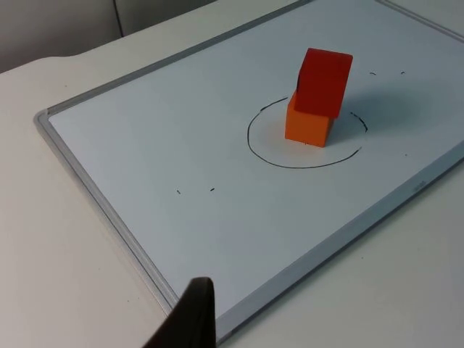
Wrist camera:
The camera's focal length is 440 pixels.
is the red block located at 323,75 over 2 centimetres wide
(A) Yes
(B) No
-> A
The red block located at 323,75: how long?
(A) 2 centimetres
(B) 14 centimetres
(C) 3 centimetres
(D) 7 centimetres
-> D
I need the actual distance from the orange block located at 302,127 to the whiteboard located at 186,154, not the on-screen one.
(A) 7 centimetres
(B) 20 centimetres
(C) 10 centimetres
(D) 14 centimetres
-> D
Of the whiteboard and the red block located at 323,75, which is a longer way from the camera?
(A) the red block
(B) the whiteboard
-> B
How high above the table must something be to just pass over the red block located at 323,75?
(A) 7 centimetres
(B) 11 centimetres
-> B
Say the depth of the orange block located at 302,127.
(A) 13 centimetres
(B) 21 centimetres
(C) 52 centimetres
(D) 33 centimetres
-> C
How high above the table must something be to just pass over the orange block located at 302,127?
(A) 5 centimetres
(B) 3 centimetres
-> A
